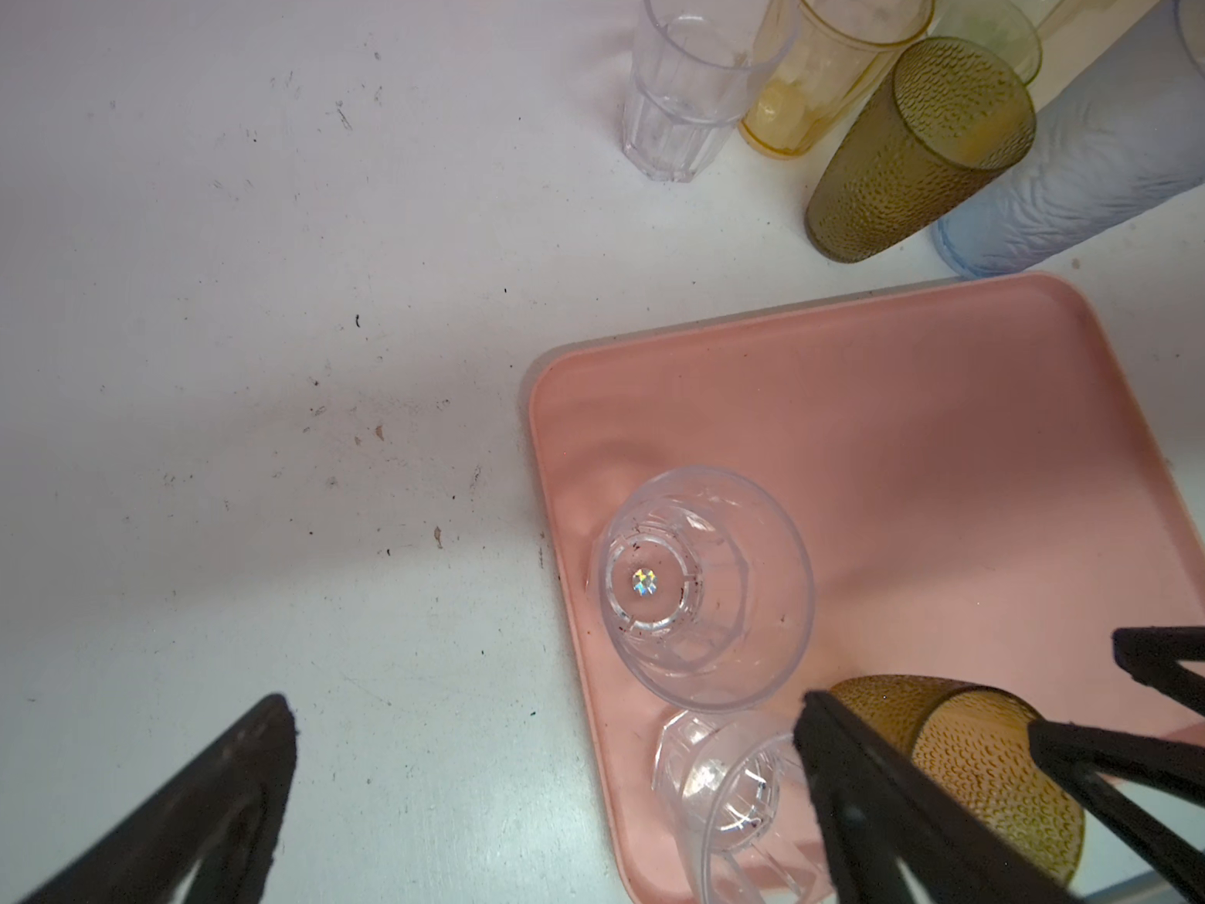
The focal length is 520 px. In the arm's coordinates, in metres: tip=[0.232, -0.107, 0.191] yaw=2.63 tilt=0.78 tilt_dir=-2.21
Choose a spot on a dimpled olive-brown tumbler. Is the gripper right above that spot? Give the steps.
Dimpled olive-brown tumbler: pixel (940, 133)
Where the gripper would land: (502, 648)
Gap right in the image ≈ 0.223 m
Gap up in the image ≈ 0.244 m
Image right, in the arm's axes = (cos(yaw), sin(yaw)) = (cos(2.63), sin(2.63)) = (-0.872, 0.490)
Image up, in the arm's axes = (-sin(yaw), cos(yaw)) = (-0.490, -0.872)
Move = gap right × image right + gap up × image up = 0.223 × (-0.872, 0.490) + 0.244 × (-0.490, -0.872) = (-0.314, -0.103) m
New position = tip + move = (0.232, -0.107) + (-0.314, -0.103) = (-0.082, -0.210) m
Distance to move = √((-0.314)² + (-0.103)²) = 0.330 m
Lined up (within 0.02 m)? 0.330 ≥ 0.02, so no
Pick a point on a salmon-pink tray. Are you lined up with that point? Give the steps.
Salmon-pink tray: pixel (935, 423)
Where the gripper would land: (502, 648)
Gap right in the image ≈ 0.262 m
Gap up in the image ≈ 0.118 m
Image right, in the arm's axes = (cos(yaw), sin(yaw)) = (cos(2.63), sin(2.63)) = (-0.872, 0.490)
Image up, in the arm's axes = (-sin(yaw), cos(yaw)) = (-0.490, -0.872)
Move = gap right × image right + gap up × image up = 0.262 × (-0.872, 0.490) + 0.118 × (-0.490, -0.872) = (-0.286, 0.025) m
New position = tip + move = (0.232, -0.107) + (-0.286, 0.025) = (-0.054, -0.082) m
Distance to move = √((-0.286)² + 0.025²) = 0.287 m
Lined up (within 0.02 m)? 0.287 ≥ 0.02, so no
